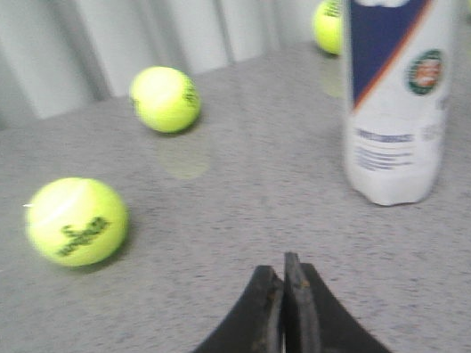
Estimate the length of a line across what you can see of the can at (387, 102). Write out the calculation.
True size ≈ 6.7 cm
Edge pixels: (345, 102), (447, 102)
Size in the image = 447 - 345 = 102 px
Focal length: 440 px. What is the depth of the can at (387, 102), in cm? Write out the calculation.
Distance = focal length × true size / size in the image = 440 × 6.7 / 102 = 28.9 cm
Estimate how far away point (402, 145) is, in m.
0.30
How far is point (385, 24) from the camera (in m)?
0.25
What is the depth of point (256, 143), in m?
0.44
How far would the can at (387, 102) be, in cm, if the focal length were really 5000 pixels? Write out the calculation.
Distance = focal length × true size / size in the image = 5000 × 6.7 / 102 = 328.4 cm
